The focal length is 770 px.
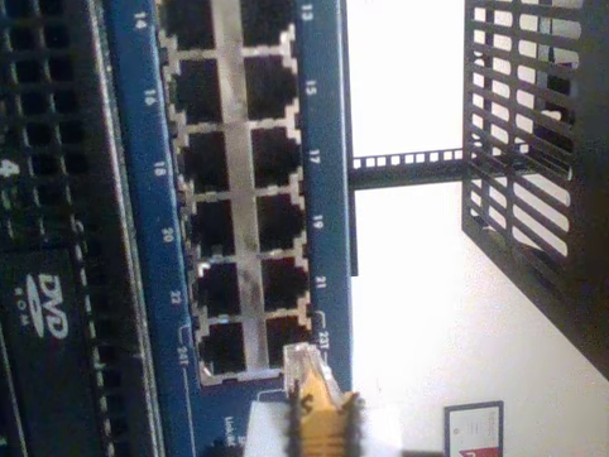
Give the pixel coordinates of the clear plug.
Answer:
(305, 364)

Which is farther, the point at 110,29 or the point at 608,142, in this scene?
the point at 608,142

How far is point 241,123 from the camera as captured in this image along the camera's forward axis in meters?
0.158

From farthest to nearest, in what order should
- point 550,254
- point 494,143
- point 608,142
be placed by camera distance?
1. point 494,143
2. point 550,254
3. point 608,142

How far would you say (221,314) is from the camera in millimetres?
171

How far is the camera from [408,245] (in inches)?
161.67

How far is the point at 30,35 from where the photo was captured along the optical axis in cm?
13.9

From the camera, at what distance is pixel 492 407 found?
4.592 meters

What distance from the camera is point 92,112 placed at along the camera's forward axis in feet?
0.469

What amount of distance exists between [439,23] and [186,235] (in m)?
1.959

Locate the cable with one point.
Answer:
(320,445)

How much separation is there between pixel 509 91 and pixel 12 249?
0.410m

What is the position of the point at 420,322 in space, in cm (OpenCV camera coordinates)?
(64.6, 52.6, 426.7)

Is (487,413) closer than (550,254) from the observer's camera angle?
No

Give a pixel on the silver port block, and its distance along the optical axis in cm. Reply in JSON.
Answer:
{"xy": [233, 167], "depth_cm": 16.1}

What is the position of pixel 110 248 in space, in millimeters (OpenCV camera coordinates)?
(-38, 4, 151)

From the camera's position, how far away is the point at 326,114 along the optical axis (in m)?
0.159

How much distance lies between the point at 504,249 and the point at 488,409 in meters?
4.307

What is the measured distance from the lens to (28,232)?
0.487 ft

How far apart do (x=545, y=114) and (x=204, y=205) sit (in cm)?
33.1
